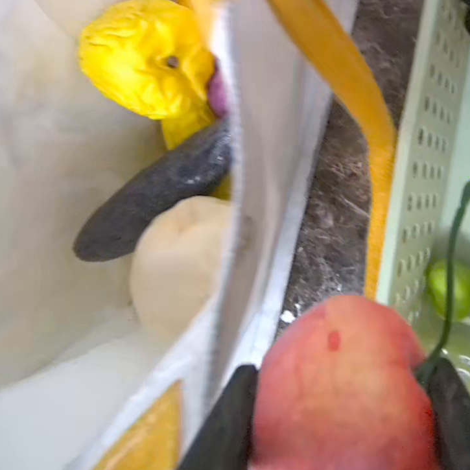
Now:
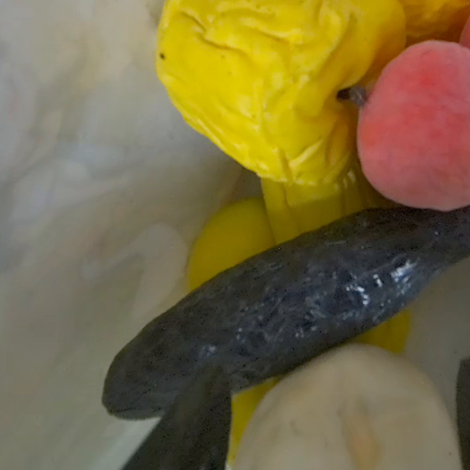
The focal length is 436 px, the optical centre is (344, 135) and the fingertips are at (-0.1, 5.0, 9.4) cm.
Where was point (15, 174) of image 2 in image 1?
[12, 112]
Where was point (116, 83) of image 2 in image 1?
[63, 80]
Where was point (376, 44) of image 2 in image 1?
[173, 34]
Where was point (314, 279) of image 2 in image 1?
[172, 162]
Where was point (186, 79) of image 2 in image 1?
[90, 66]
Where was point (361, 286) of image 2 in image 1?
[194, 160]
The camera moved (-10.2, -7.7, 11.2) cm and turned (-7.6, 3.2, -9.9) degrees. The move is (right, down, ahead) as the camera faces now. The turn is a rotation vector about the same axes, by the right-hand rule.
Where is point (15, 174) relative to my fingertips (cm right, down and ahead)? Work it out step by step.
Match in image 1: (12, 112)
Lens distortion: small
Without the rotation = (12, 112) rotated by (7.6, -3.2, 9.9) degrees = (-23, -13)
Disparity in y = -13 − 174 = -187 px
Pixels from centre = -13 − 135 = -148 px
Depth = (focal length × move down − pixels from centre × move ahead) / disparity = (436 × (-7.7) − (-148) × 11.2) / (-187) = (-3357.2 − (-1657.6)) / (-187) = -1699.6 / (-187) = 9.1 cm
Right of the camera = (x − centre x) × depth / focal length = (15 − 344) × 9.1 / 436 = -6.9 cm
Down from the camera = (y − centre y) × depth / focal length = (174 − 135) × 9.1 / 436 = 0.8 cm
Offset = (right, down, depth) − fingertips = (-6.9, 0.8, 9.1) − (-0.1, 5.0, 9.4) = (-6.8, -4.2, -0.3) cm
If I closed now, would that point be between the fingertips? no
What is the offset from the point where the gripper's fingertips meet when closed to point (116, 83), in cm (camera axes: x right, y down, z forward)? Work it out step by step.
Match in image 1: (63, 80)
Lens distortion: small
Without the rotation = (63, 80) rotated by (7.6, -3.2, 9.9) degrees = (37, -37)
Disparity in y = -37 − 83 = -120 px
Pixels from centre = -37 − 135 = -172 px
Depth = (focal length × move down − pixels from centre × move ahead) / disparity = (436 × (-7.7) − (-172) × 11.2) / (-120) = (-3357.2 − (-1926.4)) / (-120) = -1430.8 / (-120) = 11.9 cm
Right of the camera = (x − centre x) × depth / focal length = (116 − 344) × 11.9 / 436 = -6.2 cm
Down from the camera = (y − centre y) × depth / focal length = (83 − 135) × 11.9 / 436 = -1.4 cm
Offset = (right, down, depth) − fingertips = (-6.2, -1.4, 11.9) − (-0.1, 5.0, 9.4) = (-6.1, -6.4, 2.5) cm
If I closed now, would that point be between the fingertips? no
